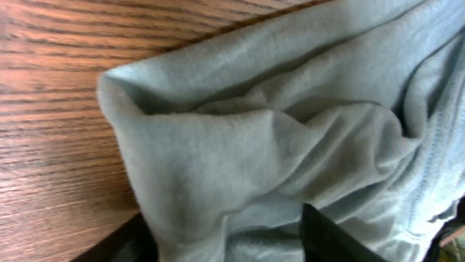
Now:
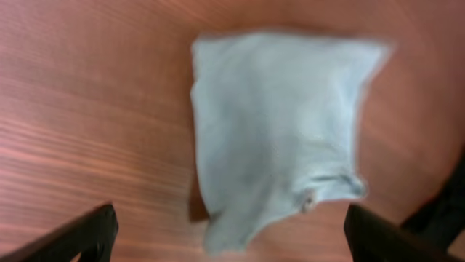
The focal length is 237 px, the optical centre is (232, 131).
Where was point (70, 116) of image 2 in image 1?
out of view
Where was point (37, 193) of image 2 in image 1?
out of view
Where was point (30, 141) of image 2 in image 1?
out of view
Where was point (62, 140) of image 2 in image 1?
out of view
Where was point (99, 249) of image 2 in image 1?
on the gripper
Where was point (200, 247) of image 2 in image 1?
out of view
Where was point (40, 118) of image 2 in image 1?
out of view
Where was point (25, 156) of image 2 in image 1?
out of view
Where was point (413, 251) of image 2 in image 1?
on the gripper
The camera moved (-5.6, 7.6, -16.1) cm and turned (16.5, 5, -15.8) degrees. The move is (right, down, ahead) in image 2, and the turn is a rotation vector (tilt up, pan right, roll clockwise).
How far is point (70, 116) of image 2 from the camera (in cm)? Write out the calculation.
In image 1: out of view, so can't triangulate
Depth by eye ≈ 18.7 cm
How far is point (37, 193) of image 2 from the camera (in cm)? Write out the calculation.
In image 1: out of view, so can't triangulate
Depth by eye ≈ 19.8 cm
